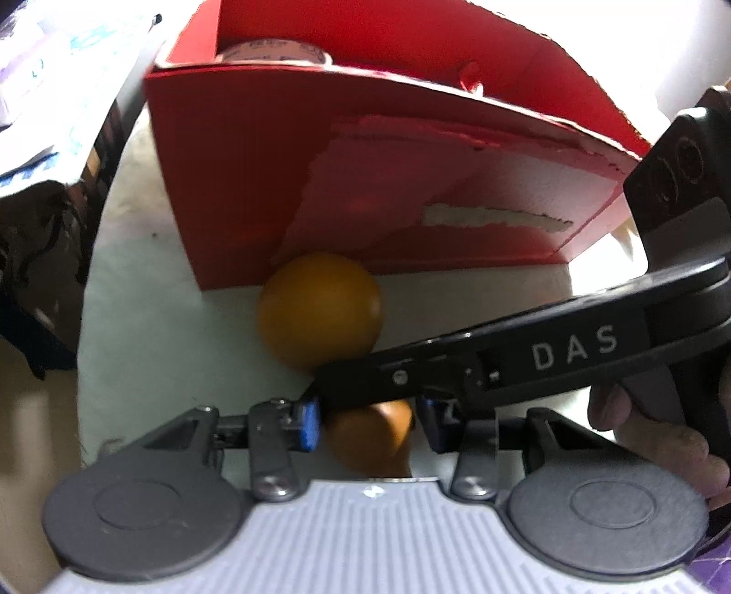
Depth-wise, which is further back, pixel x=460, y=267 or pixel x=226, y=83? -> Pixel x=460, y=267
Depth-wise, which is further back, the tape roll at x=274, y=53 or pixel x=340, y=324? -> The tape roll at x=274, y=53
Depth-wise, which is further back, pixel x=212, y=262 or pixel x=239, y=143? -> Pixel x=212, y=262
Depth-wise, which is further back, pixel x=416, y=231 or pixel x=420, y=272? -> Pixel x=420, y=272
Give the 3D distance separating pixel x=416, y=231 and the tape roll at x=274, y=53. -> ~19.4 cm
